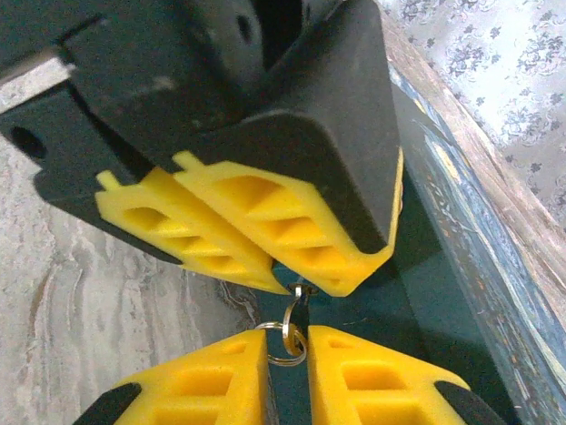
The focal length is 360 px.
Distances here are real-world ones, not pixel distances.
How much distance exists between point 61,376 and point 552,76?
1.827ft

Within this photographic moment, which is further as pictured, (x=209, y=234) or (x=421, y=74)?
(x=421, y=74)

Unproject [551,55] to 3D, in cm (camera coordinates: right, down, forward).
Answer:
(32.7, -19.1, 42.5)

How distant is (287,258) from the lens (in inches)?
2.90

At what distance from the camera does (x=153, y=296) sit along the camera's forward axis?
0.15 metres

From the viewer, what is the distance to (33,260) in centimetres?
13.8

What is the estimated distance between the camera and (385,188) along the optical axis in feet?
0.21

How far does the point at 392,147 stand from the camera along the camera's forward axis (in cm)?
7.2

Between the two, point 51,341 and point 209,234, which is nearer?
point 209,234

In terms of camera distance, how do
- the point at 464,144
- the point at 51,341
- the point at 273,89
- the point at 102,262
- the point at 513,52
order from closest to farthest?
the point at 273,89 → the point at 51,341 → the point at 102,262 → the point at 464,144 → the point at 513,52

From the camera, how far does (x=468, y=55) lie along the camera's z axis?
1.607ft

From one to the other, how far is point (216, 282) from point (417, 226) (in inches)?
4.14

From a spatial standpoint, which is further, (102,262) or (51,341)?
(102,262)

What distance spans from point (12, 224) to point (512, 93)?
0.55 metres

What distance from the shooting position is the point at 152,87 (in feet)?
0.12

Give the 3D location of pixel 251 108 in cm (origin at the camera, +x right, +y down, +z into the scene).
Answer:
(-0.4, -1.2, 4.1)

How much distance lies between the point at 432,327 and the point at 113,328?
4.63 inches

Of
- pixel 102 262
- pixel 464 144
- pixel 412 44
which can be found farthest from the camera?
pixel 412 44

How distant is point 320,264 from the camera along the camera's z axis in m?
0.08

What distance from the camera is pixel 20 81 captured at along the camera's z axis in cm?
17.4

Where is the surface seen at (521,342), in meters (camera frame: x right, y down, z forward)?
(0.068, 0.037, 0.100)

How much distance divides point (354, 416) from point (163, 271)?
12.5cm

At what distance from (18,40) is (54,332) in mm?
125
